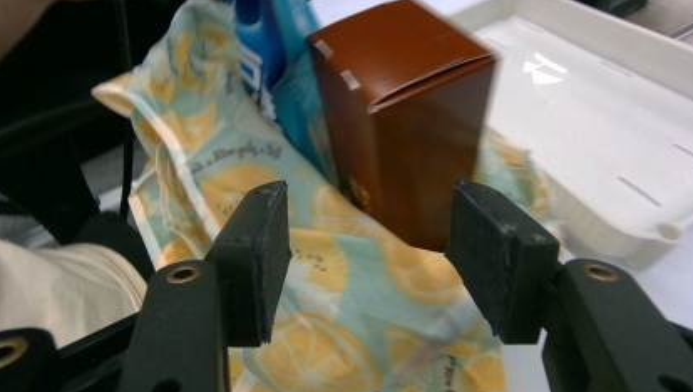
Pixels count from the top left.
Find the distance between the spot at pixel (171, 312) and the camera.

approximately 5.9 centimetres

How far is the spot at pixel (71, 101) from me, looking through this camera?

approximately 40.4 centimetres

Can you tell how far the spot at pixel (641, 277) is from the camera?

approximately 24.7 centimetres

Camera-to-spot at pixel (57, 111) range?

approximately 39.7 centimetres

Identify whichever of the spot at pixel (56, 103) and the spot at pixel (675, 228) lies farther from the camera.

the spot at pixel (56, 103)

Estimate the camera's range to the spot at pixel (496, 371).

approximately 21.0 centimetres

